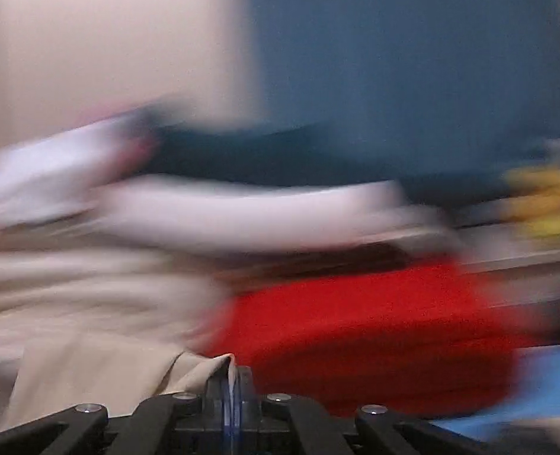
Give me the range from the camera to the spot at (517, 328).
67.3 centimeters
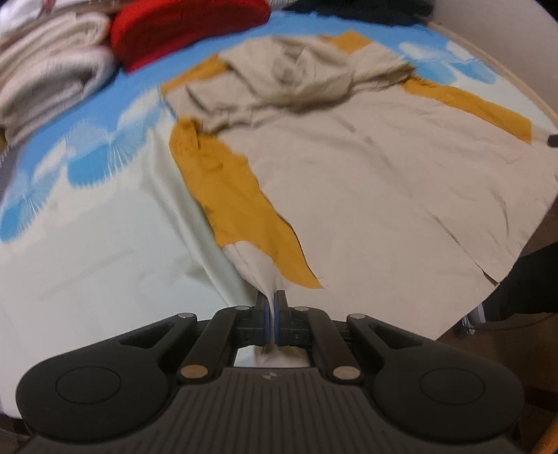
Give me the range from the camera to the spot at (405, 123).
41.5 centimeters
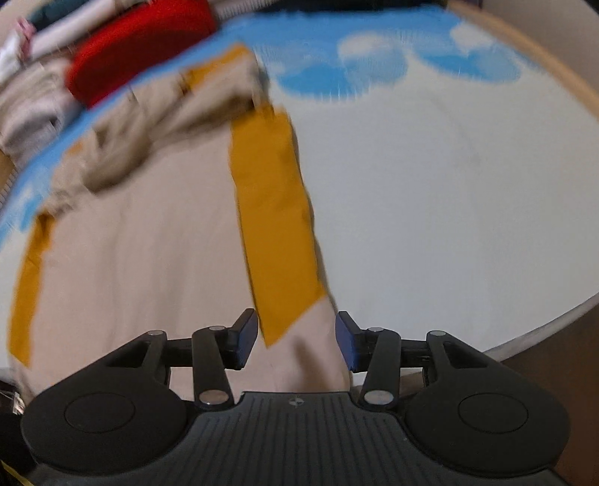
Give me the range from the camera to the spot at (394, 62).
42.5 centimeters
